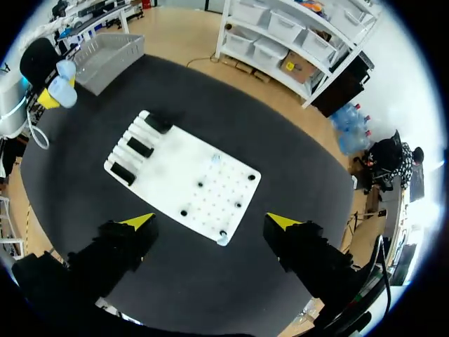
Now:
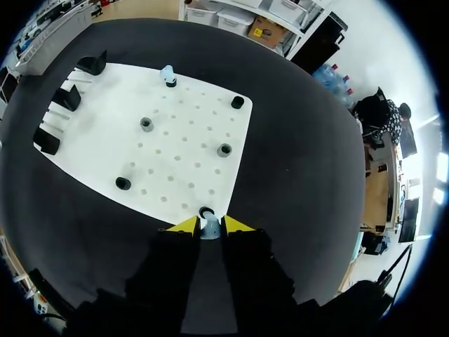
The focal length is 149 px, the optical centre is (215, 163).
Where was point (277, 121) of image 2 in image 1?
[274, 187]
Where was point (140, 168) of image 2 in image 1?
[193, 207]
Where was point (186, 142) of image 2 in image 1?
[219, 197]
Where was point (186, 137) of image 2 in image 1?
[220, 194]
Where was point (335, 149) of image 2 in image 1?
[316, 206]
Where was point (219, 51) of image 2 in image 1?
[249, 127]
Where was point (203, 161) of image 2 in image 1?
[226, 208]
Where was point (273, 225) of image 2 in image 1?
[257, 246]
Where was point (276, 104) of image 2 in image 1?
[277, 175]
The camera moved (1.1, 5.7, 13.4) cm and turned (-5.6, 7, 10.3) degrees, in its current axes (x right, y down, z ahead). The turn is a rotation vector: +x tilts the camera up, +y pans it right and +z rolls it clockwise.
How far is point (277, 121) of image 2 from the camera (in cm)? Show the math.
In image 1: (274, 187)
Lens distortion: too large to triangulate
Depth by eye ≈ 17.9 cm
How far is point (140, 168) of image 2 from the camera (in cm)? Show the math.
In image 1: (193, 207)
Lens distortion: too large to triangulate
Depth by eye ≈ 12.6 cm
